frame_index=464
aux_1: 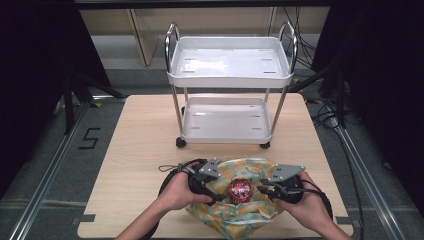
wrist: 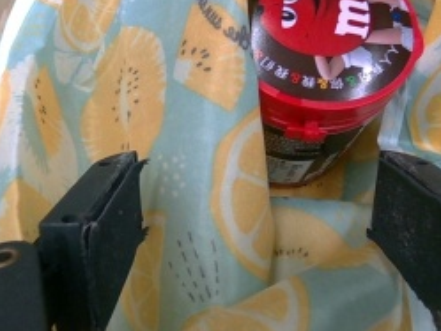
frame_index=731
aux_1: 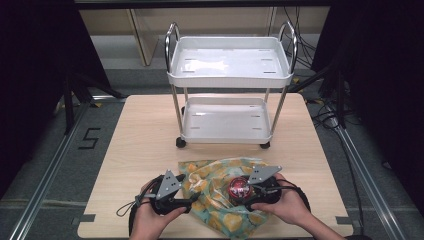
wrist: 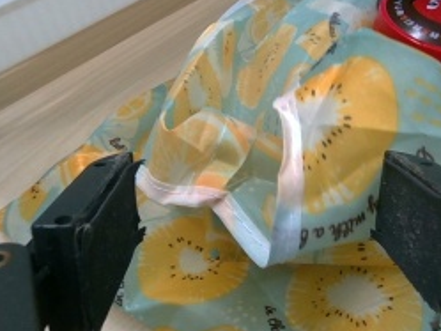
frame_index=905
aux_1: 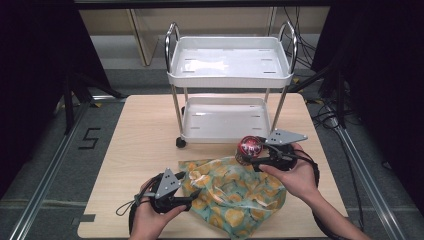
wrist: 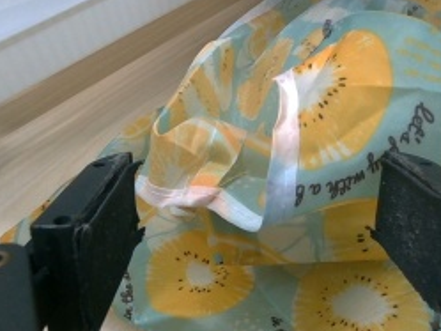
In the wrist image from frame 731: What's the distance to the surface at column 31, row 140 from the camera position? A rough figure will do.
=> 23 centimeters
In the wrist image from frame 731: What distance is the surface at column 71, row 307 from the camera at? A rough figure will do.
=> 7 centimeters
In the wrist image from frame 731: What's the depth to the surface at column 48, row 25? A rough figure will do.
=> 22 centimeters
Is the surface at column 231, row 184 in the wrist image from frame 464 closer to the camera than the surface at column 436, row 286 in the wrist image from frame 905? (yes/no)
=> no
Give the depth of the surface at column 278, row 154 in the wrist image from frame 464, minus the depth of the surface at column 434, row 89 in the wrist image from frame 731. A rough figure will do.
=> 3 centimeters
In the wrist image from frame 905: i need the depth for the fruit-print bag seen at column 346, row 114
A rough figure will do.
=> 10 centimeters
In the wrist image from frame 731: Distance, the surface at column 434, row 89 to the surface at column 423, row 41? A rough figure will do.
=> 7 centimeters
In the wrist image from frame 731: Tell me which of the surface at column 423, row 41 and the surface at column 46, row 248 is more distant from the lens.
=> the surface at column 423, row 41
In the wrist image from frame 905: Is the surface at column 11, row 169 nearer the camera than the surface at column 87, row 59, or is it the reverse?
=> the surface at column 11, row 169
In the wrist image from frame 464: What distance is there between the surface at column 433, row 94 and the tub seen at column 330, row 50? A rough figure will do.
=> 5 centimeters
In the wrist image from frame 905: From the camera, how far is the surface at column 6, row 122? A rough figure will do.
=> 26 centimeters
